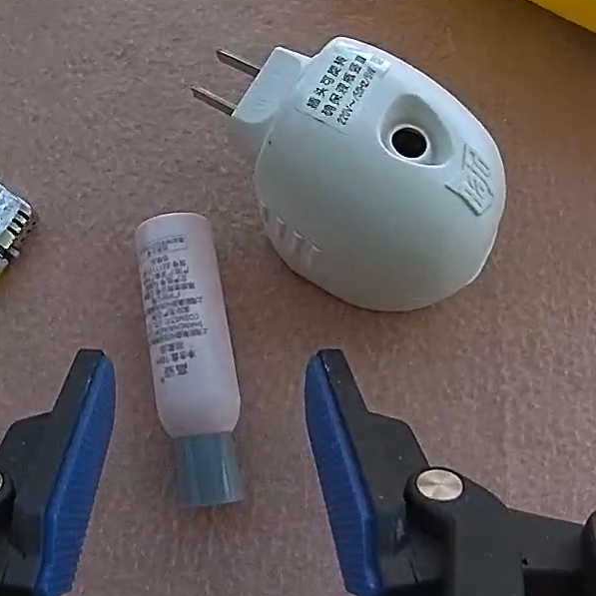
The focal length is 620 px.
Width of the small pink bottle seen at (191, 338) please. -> around 2.0 cm
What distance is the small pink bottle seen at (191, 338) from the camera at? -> around 14.0 cm
